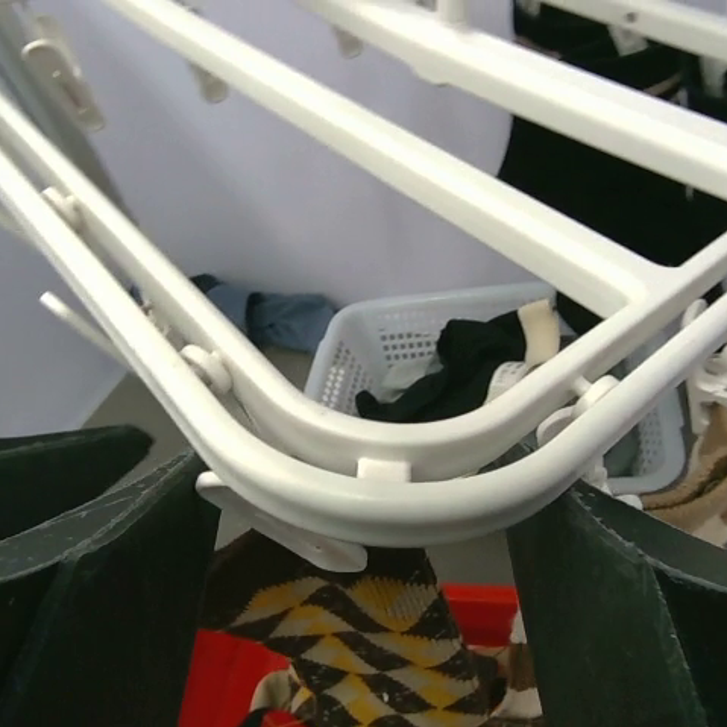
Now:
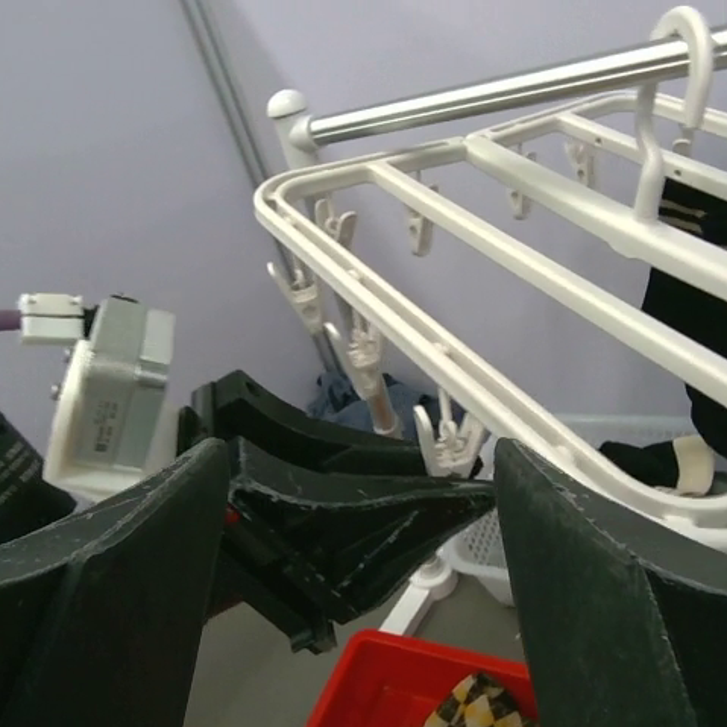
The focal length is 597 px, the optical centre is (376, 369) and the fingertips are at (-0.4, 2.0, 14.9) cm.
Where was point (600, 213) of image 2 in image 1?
[394, 22]
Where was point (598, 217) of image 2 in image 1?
[390, 28]
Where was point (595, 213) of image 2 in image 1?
[388, 22]
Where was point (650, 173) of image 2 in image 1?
out of view
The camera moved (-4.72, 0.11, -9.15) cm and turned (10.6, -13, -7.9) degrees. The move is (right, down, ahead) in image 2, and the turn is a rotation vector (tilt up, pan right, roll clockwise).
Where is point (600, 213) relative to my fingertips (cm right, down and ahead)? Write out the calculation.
Same point in image 1: (394, 22)
Lens distortion: small
Corrected for the turn = (394, 22) rotated by (-10.6, 13, 7.9) degrees = (564, 161)
Parallax in y = 161 - 213 = -52 px
Pixels from centre = 161 - 369 = -208 px
Depth = (focal length * move down - pixels from centre * move ahead) / parallax = (597 * 0.11 - (-208) * (-9.15)) / (-52) = (65.67 - 1903.2) / (-52) = -1837.53 / (-52) = 35.3 cm
Right of the camera = (x - centre x) * depth / focal length = (600 - 376) * 35.3 / 597 = 13.2 cm
Down from the camera = (y - centre y) * depth / focal length = (213 - 369) * 35.3 / 597 = -9.2 cm
From the fingertips = (right, down, depth) - fingertips = (13.2, -9.2, 35.3) - (-0.4, 2.0, 14.9) = (13.6, -11.2, 20.4) cm
Between the fingers? no
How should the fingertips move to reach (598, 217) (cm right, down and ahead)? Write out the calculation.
Same point in image 1: (390, 28)
Lens distortion: small
Corrected for the turn = (390, 28) rotated by (-10.6, 13, 7.9) degrees = (560, 166)
Parallax in y = 166 - 217 = -51 px
Pixels from centre = 166 - 369 = -203 px
Depth = (focal length * move down - pixels from centre * move ahead) / parallax = (597 * 0.11 - (-203) * (-9.15)) / (-51) = (65.67 - 1857.45) / (-51) = -1791.78 / (-51) = 35.1 cm
Right of the camera ≈ 13.2 cm
Down from the camera ≈ -9.0 cm
From the fingertips = (right, down, depth) - fingertips = (13.2, -9.0, 35.1) - (-0.4, 2.0, 14.9) = (13.6, -11.0, 20.2) cm
Between the fingers? no
